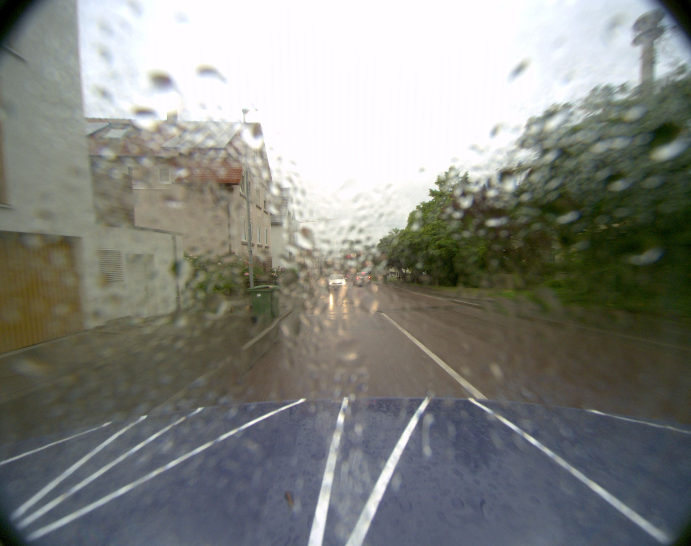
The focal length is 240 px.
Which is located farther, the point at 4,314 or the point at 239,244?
the point at 239,244

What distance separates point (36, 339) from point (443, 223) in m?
24.1

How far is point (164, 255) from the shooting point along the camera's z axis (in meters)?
8.66

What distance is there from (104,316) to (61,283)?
124 cm

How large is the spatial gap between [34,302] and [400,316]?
31.2ft

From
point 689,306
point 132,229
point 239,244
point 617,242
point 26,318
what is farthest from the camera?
point 239,244

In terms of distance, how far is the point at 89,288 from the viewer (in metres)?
5.90

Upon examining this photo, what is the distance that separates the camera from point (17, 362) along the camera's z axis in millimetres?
4521

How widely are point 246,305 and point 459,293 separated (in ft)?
42.0

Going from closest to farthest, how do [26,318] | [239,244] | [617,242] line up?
1. [26,318]
2. [617,242]
3. [239,244]

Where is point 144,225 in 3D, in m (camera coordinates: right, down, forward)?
(-11.22, -2.77, 13.46)

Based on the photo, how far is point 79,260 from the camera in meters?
5.79

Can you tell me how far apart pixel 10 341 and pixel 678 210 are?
15449 millimetres

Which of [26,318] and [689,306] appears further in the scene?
[689,306]

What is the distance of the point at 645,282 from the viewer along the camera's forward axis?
27.5 ft

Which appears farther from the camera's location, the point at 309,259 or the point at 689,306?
the point at 309,259

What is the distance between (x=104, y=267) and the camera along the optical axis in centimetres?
657

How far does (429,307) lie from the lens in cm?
1110

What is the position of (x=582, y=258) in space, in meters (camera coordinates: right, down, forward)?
(9.04, -0.65, 9.31)

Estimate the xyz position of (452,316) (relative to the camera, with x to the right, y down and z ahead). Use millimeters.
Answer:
(7888, 3020, 18200)

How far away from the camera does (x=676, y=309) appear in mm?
5538

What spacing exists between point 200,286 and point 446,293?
46.0 feet

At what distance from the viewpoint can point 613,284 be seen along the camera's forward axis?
7.31 metres
